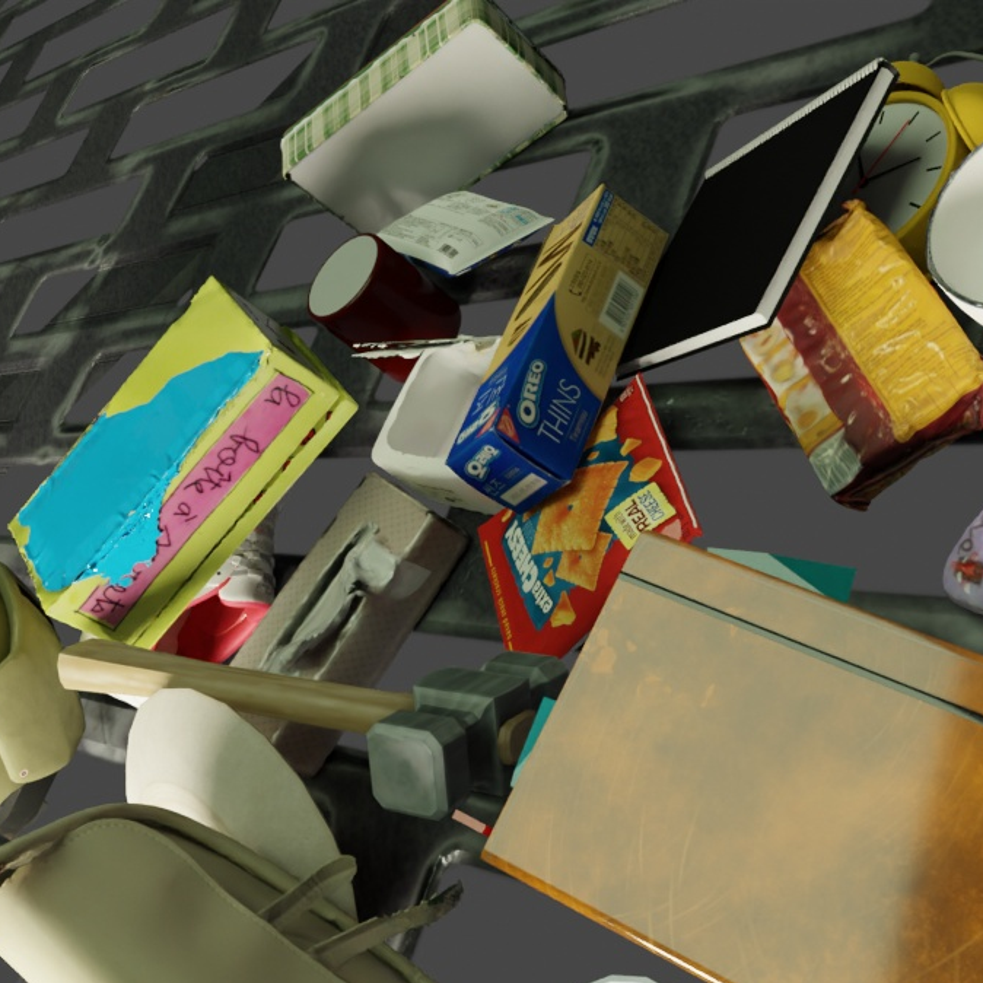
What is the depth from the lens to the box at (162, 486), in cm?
85.8
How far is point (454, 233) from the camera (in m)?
0.951
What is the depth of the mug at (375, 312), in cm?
96.0
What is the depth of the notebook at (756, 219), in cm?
72.9
